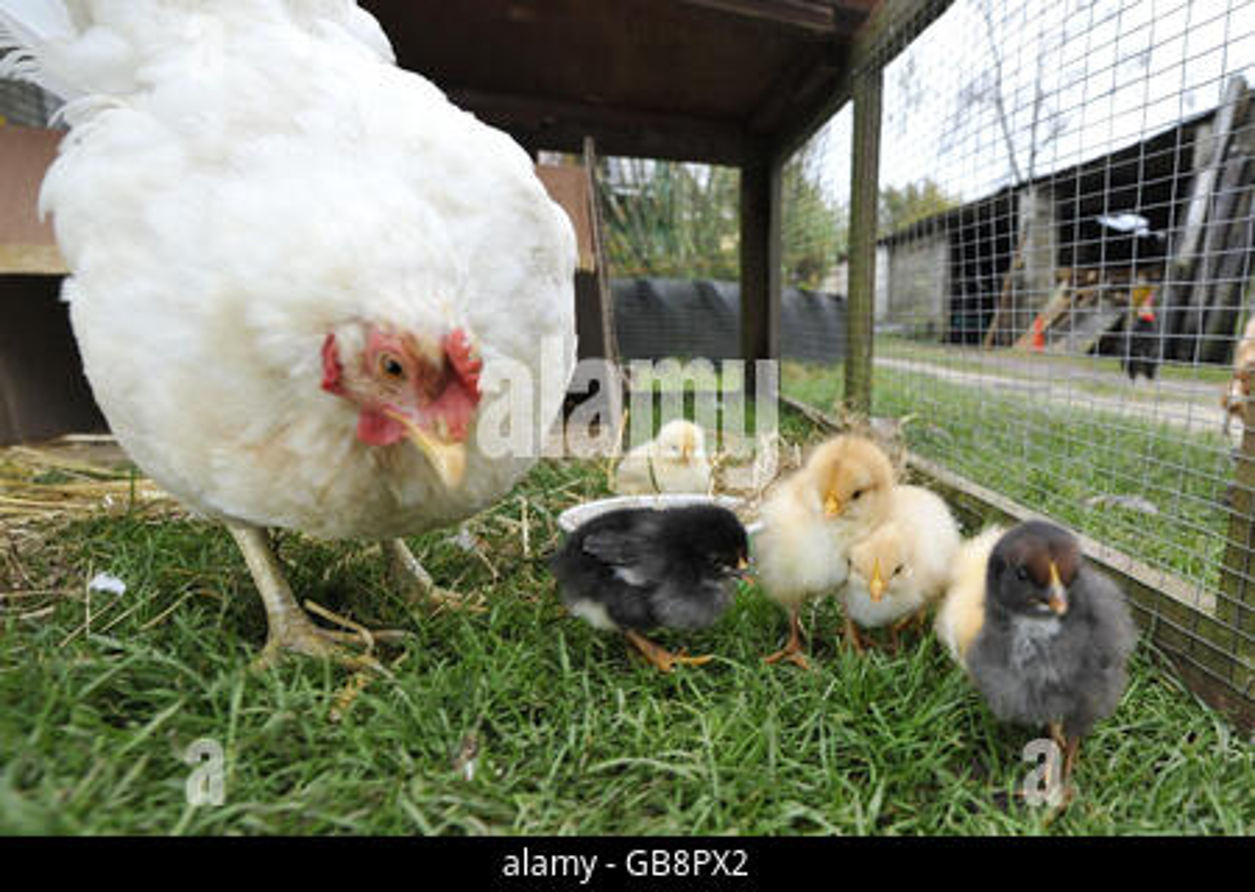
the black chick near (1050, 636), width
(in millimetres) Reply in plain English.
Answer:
In reality, the black chick near (1050, 636) is 64 millimetres wide.
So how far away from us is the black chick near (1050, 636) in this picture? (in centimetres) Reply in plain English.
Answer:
The black chick near (1050, 636) is at a depth of 33 centimetres.
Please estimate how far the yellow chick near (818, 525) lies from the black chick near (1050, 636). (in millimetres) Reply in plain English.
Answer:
As the crow flies, the yellow chick near (818, 525) to the black chick near (1050, 636) is 121 millimetres.
